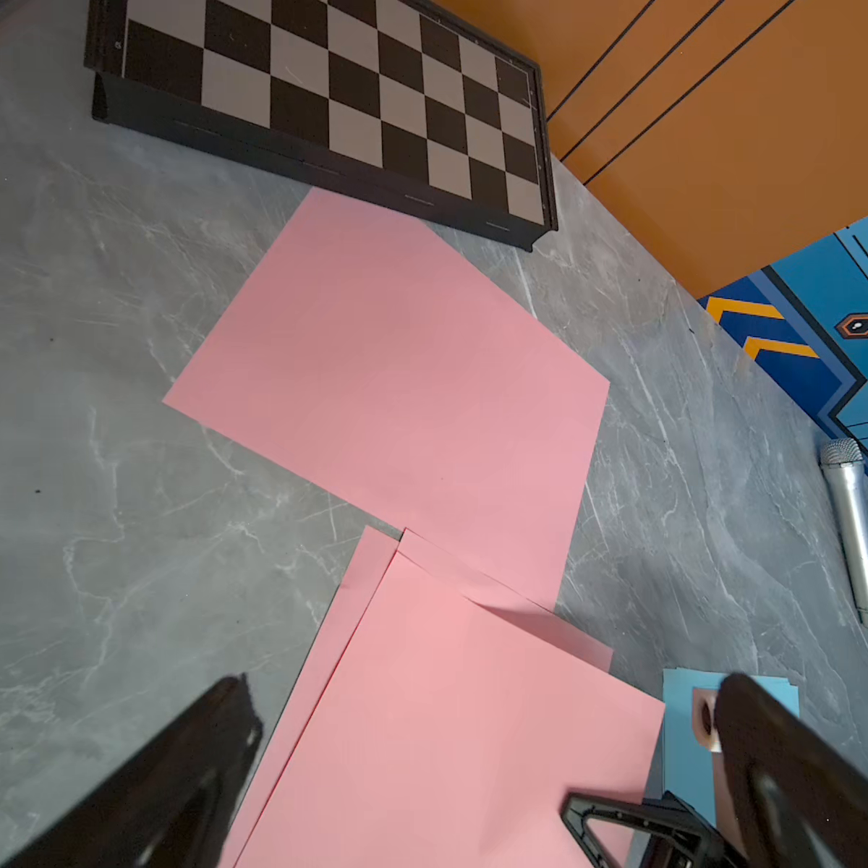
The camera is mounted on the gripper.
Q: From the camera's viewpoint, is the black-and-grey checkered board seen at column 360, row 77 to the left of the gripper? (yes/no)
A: Yes.
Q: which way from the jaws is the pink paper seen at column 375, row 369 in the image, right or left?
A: left
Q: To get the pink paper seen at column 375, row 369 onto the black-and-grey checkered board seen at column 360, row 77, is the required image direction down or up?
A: up
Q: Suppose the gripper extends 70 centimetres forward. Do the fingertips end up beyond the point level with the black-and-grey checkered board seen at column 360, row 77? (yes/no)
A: Yes.
